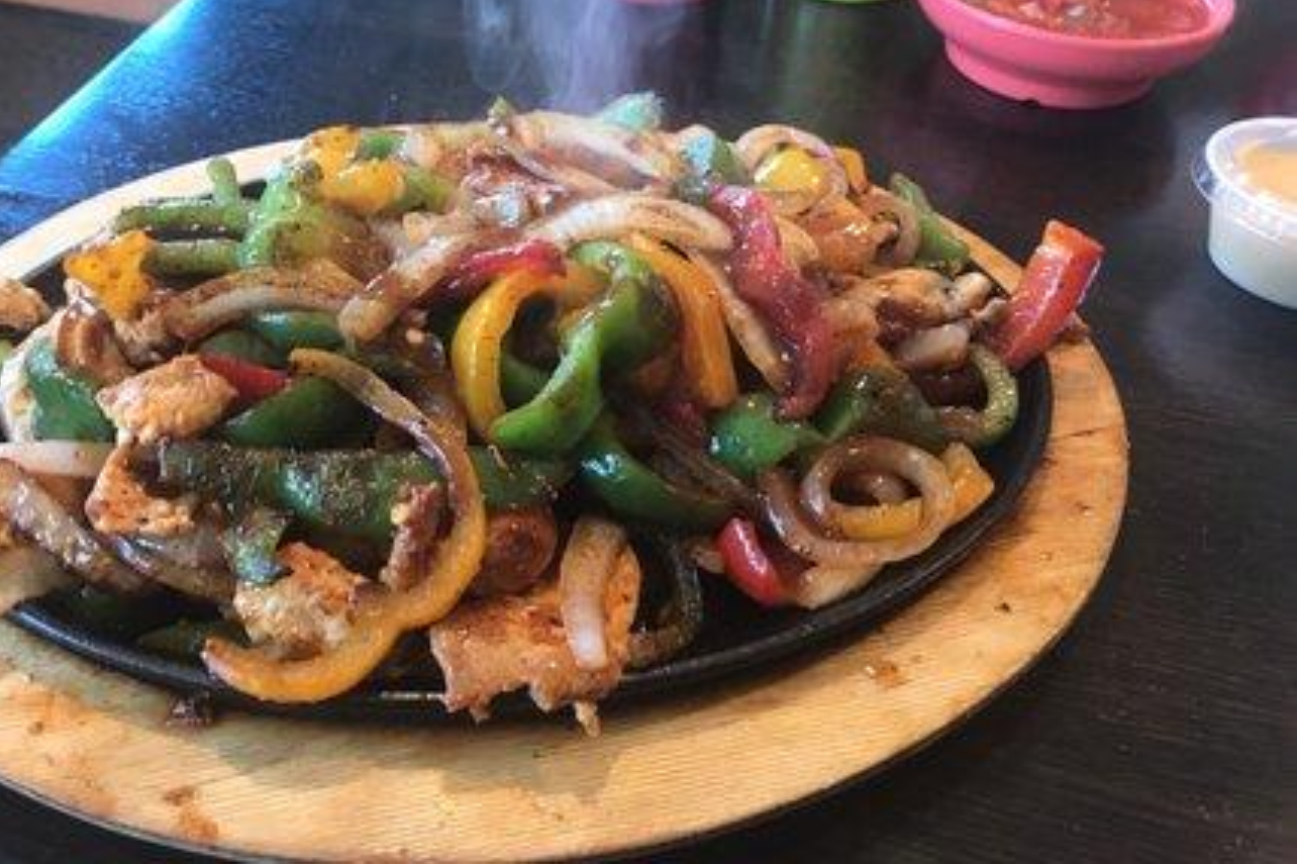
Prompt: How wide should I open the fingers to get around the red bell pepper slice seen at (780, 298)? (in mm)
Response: Just about 14 mm.

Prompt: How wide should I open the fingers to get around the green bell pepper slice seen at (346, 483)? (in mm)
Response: Just about 20 mm.

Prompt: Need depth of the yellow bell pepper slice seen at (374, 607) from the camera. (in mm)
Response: Roughly 478 mm from the viewpoint.

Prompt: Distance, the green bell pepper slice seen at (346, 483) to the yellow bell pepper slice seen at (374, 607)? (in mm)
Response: I get 29 mm.

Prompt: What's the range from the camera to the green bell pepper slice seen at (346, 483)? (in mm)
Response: 490 mm.

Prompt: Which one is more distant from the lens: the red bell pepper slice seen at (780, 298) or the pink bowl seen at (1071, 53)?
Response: The pink bowl, by depth.

